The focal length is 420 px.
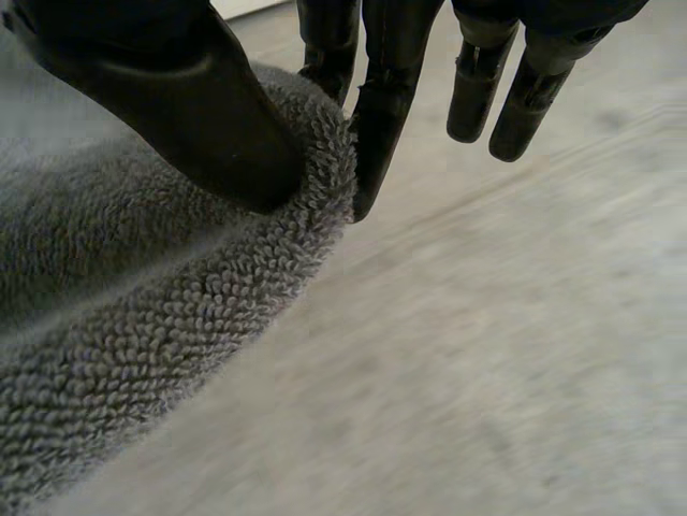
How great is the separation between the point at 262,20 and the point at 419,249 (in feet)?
1.835

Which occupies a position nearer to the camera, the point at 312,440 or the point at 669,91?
the point at 312,440

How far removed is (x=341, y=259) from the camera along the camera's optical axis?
0.629m

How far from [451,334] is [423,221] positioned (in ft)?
0.580

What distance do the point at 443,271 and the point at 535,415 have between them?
0.220 m

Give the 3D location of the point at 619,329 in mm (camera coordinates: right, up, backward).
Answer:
(386, -103, -578)

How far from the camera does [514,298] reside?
1.961 ft

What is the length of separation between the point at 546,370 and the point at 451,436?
0.517ft

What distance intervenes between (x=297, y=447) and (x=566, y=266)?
45.3 centimetres

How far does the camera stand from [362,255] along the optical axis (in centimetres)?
62.9

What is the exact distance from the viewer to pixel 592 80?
0.753 meters

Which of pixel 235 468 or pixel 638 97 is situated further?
pixel 638 97

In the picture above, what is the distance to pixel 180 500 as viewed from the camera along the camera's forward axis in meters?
0.494

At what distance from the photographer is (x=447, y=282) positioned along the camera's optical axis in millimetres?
609

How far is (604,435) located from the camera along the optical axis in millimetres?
523

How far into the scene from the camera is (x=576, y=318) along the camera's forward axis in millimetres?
585

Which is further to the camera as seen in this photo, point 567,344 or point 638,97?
point 638,97

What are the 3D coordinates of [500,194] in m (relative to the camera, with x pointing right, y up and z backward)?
(0.255, 0.096, -0.668)

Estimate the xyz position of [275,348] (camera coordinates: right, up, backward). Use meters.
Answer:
(-0.087, -0.127, -0.571)

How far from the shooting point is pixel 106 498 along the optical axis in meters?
0.496

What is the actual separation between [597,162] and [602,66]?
22.0 cm
